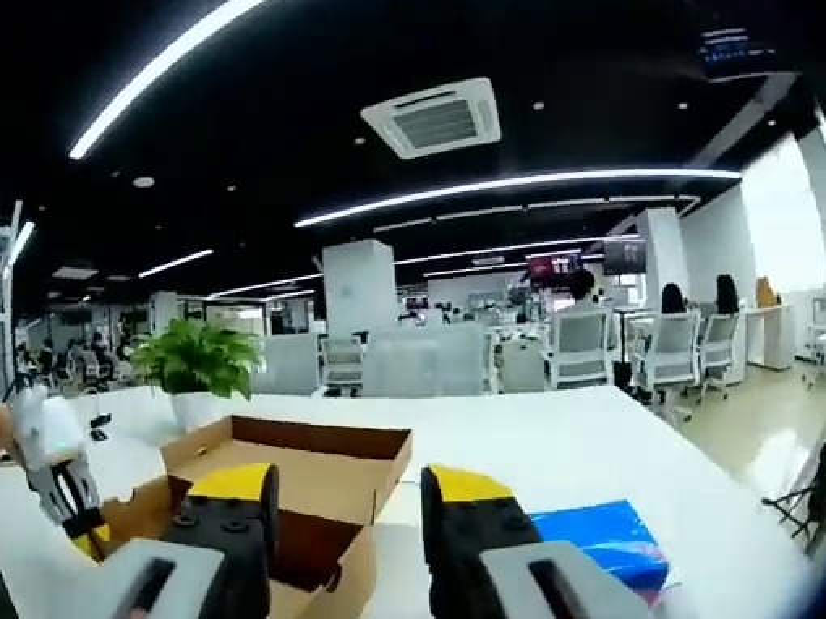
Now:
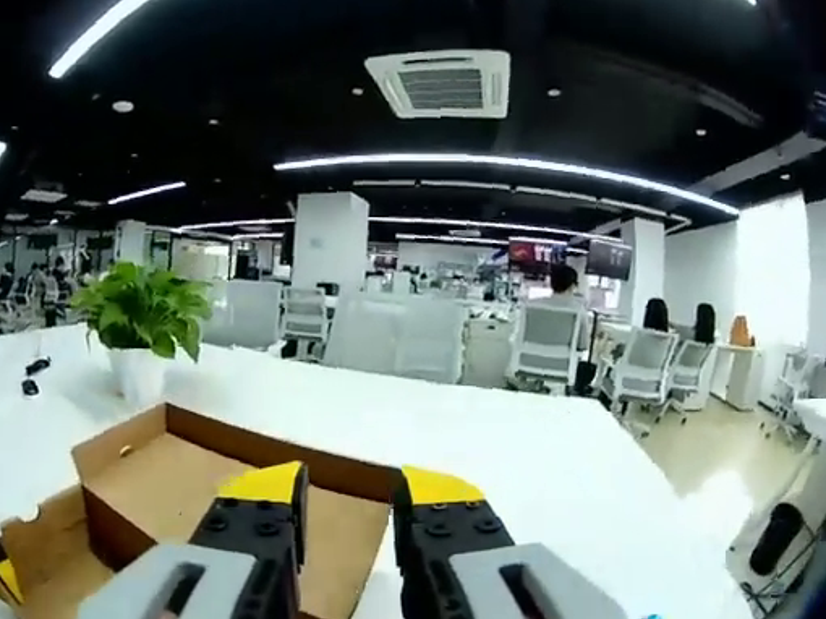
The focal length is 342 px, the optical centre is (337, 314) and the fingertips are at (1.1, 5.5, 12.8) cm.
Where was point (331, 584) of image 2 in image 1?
[359, 494]
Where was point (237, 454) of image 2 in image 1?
[301, 445]
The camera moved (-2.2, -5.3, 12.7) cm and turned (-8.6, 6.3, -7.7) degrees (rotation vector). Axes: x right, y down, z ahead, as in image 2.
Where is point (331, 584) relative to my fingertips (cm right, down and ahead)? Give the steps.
Match in image 1: (359, 494)
Lens distortion: too large to triangulate
Estimated depth ≈ 19.1 cm
Right of the camera ≈ -0.4 cm
Down from the camera ≈ 19.6 cm
From the fingertips = (right, down, depth) − fingertips = (-0.4, 19.6, 19.1) − (1.1, 5.5, 12.8) = (-1.5, 14.1, 6.3) cm
Between the fingers? no
